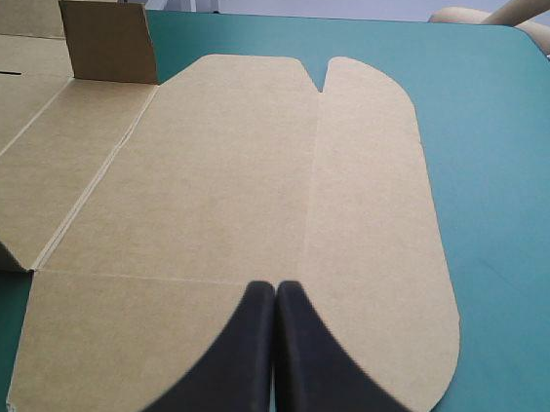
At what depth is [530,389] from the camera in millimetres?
282

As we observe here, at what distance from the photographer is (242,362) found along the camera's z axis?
0.270 feet

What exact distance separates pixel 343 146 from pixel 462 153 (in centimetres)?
11.1

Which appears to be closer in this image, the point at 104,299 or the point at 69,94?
the point at 104,299

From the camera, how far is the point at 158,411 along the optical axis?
0.222ft

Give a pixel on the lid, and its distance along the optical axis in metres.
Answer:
(252, 193), 0.408 metres

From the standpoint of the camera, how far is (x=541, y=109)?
52.6cm

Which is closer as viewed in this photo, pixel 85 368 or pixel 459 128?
pixel 85 368

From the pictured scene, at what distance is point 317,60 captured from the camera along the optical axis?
1.978 ft

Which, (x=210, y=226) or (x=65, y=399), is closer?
(x=65, y=399)

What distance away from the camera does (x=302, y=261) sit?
0.348m

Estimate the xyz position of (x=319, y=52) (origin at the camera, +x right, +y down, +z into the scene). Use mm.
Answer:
(58, -201, 623)

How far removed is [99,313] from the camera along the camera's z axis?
30.6cm

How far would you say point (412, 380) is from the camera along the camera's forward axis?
281 millimetres

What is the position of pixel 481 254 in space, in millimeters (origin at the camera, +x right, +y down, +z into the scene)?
(152, 36, 361)

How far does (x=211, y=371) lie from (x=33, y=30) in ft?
2.202

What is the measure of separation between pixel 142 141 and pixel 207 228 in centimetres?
13.4

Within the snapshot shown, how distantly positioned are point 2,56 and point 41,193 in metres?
0.287
